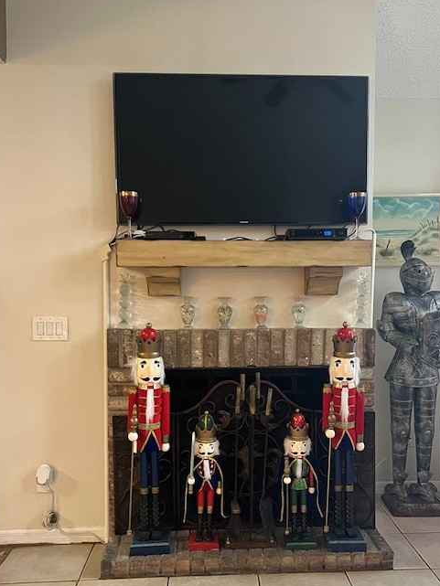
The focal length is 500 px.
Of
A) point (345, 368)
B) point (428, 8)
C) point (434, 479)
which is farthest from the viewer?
point (434, 479)

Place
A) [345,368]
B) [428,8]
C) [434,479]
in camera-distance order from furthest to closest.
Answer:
[434,479] → [428,8] → [345,368]

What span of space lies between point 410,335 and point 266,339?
0.94 metres

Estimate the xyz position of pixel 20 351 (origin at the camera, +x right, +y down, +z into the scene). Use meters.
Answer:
(-0.98, 0.29, 2.50)

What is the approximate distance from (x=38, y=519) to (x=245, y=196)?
1896mm

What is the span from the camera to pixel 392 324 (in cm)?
282

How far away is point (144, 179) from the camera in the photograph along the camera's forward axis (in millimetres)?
2430

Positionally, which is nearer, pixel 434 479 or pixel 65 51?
pixel 65 51

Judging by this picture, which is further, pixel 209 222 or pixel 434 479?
pixel 434 479

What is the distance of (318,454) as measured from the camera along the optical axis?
96.9 inches

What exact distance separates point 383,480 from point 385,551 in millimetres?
1022

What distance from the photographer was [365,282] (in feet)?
8.18

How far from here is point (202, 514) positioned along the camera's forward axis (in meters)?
2.29

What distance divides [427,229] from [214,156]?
5.21 ft

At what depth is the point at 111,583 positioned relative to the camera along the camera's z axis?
83.5 inches

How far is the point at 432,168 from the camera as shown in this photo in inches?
128

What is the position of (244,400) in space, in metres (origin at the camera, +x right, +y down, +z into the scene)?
(0.12, 0.51, 2.36)

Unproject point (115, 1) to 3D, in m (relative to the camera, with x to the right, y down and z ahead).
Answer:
(-0.49, -1.37, 2.48)

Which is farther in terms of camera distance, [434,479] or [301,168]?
[434,479]

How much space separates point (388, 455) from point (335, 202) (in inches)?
69.1

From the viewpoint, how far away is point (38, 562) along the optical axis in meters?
2.31

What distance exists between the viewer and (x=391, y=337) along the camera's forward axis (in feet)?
9.22

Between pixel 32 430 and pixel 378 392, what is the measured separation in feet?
6.80
